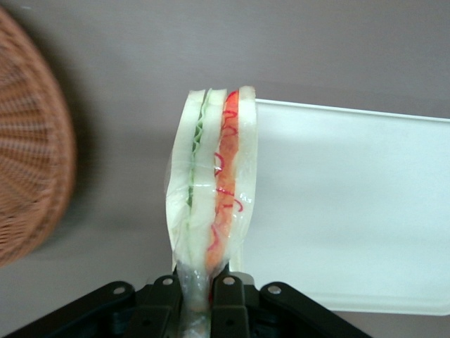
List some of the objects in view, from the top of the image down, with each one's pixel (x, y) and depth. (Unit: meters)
1. brown wicker basket: [37, 154]; 0.288 m
2. white rectangular tray: [351, 213]; 0.337 m

